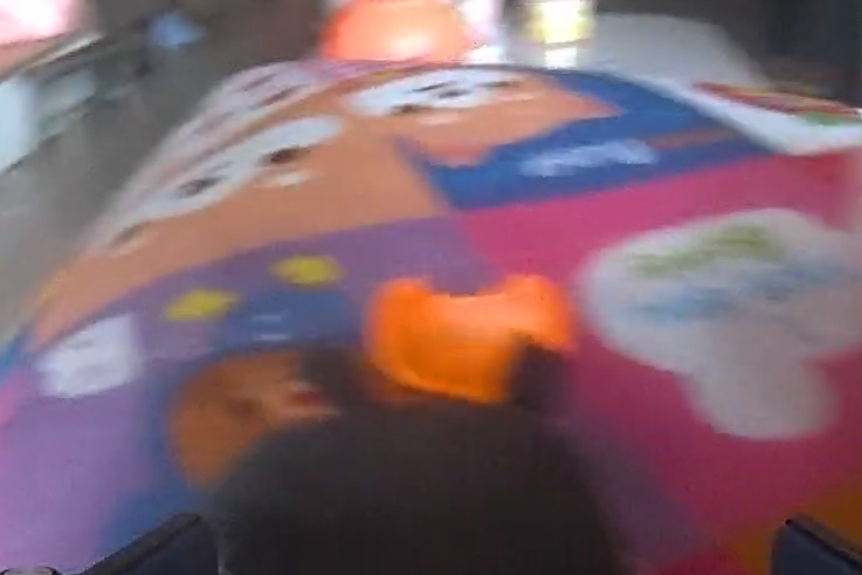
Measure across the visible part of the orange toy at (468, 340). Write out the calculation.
Physical size ≈ 6.7 cm
Edge pixels: (366, 344), (575, 336)
Size in the image = √((575 - 366)² + (344 - 336)²) = 209 px
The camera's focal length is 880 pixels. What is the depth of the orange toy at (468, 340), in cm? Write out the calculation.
Depth = focal length · physical size / size in the image = 880 · 6.7 / 209 = 28.2 cm
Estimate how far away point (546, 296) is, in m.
0.287
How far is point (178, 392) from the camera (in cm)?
27.0
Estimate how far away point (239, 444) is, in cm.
25.3
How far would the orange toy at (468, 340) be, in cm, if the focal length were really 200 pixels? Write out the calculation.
Depth = focal length · physical size / size in the image = 200 · 6.7 / 209 = 6.4 cm
